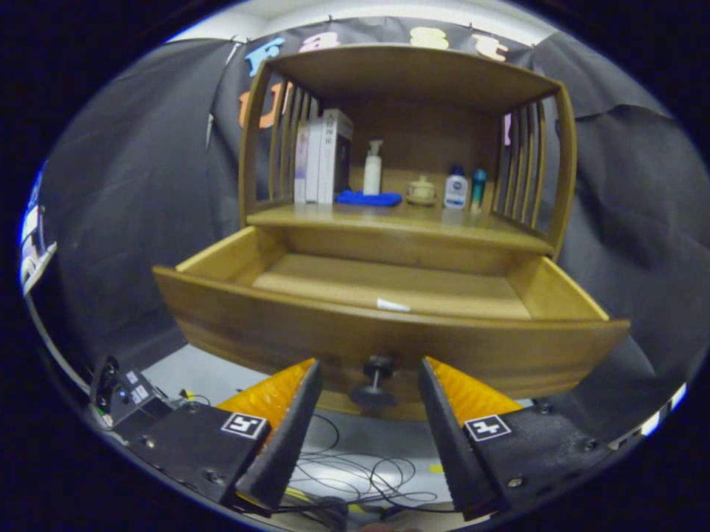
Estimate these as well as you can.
Question: What's the range from the camera to the blue cloth seen at (369,200), in metres? Use a full sentence.
Answer: The blue cloth seen at (369,200) lies at roughly 0.522 m from the camera.

Question: From this vantage point, how far off is the white pump bottle seen at (373,168), in metres? Use a full sentence.
Answer: In this image, the depth of the white pump bottle seen at (373,168) is roughly 0.577 m.

Question: Do you think the countertop seen at (400,220) or the small pale jar seen at (421,191) is closer to the camera? Use a full sentence.
Answer: Looking at the countertop seen at (400,220) and the small pale jar seen at (421,191), the camera sits closer to the countertop.

